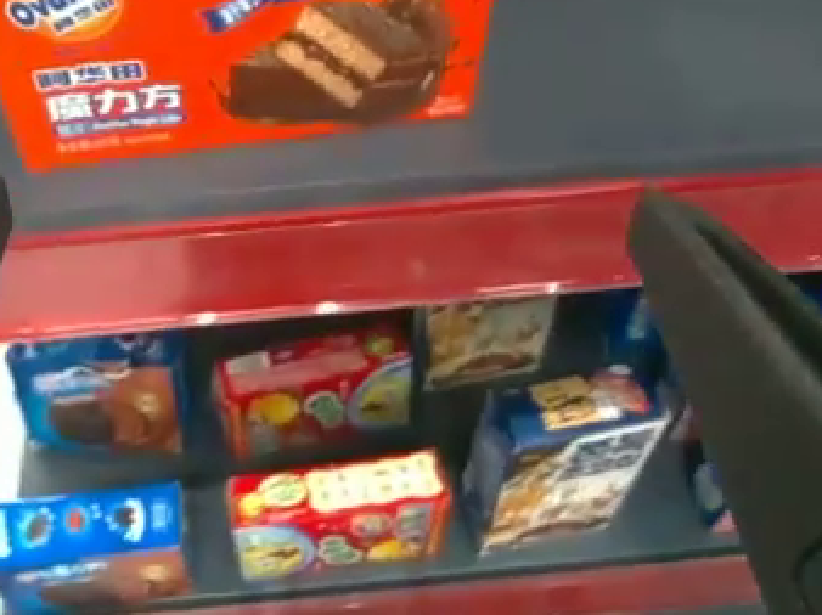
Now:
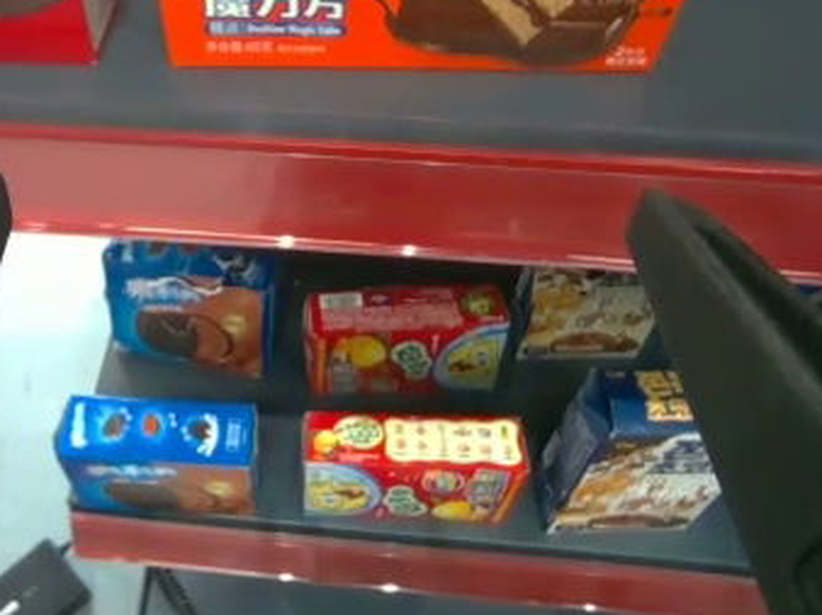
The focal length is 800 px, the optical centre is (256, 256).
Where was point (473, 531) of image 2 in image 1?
[411, 567]
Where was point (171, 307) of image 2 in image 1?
[82, 396]
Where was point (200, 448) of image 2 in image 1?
[127, 535]
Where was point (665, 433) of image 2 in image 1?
[564, 440]
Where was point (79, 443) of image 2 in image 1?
[3, 553]
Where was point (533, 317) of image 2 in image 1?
[434, 348]
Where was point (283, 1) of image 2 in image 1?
[121, 97]
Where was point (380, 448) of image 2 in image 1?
[305, 502]
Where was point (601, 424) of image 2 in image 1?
[505, 441]
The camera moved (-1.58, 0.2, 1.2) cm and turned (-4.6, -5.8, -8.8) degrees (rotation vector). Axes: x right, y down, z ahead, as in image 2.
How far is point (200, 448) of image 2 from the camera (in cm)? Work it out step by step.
Match in image 1: (127, 535)
Lens distortion: small
Corrected for the turn = (127, 535) rotated by (4.6, 5.8, 8.8) degrees = (176, 446)
Shift in x = 176 - 200 = -24 px
Pixels from centre = 176 - 256 = -80 px
Depth = (focal length * move right - pixels from centre * move ahead) / shift = (800 * (-1.58) - (-80) * 1.2) / (-24) = (-1264 - (-96)) / (-24) = -1168 / (-24) = 48.7 cm
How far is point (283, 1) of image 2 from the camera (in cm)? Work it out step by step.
Match in image 1: (121, 97)
Lens distortion: small
Corrected for the turn = (121, 97) rotated by (4.6, 5.8, 8.8) degrees = (232, 18)
Shift in x = 232 - 283 = -51 px
Pixels from centre = 232 - 256 = -24 px
Depth = (focal length * move right - pixels from centre * move ahead) / shift = (800 * (-1.58) - (-24) * 1.2) / (-51) = (-1264 - (-28.8)) / (-51) = -1235.2 / (-51) = 24.2 cm
